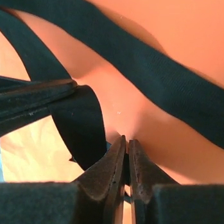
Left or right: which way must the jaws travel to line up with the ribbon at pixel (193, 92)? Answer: right
